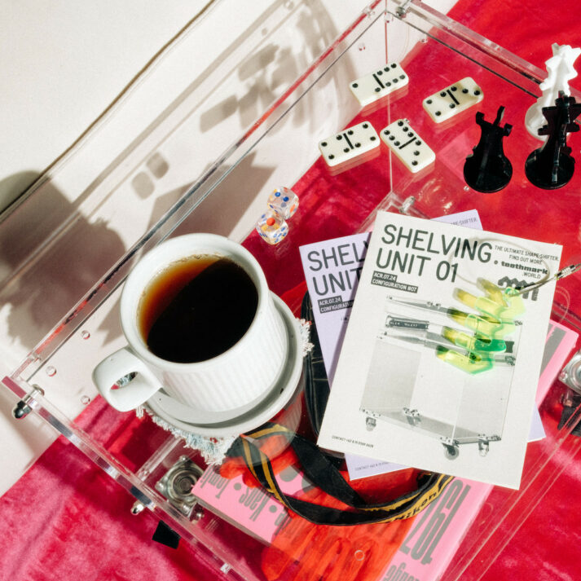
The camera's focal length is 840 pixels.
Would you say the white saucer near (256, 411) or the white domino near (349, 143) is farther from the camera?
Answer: The white domino
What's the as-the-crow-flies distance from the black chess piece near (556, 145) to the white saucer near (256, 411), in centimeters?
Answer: 29.0 centimeters
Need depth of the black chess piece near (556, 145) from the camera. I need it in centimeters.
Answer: 60.8 centimeters
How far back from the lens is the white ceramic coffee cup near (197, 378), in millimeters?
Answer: 488 millimeters
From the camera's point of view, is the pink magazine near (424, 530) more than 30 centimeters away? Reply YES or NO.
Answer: YES
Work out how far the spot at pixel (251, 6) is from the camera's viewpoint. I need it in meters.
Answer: 0.601 meters
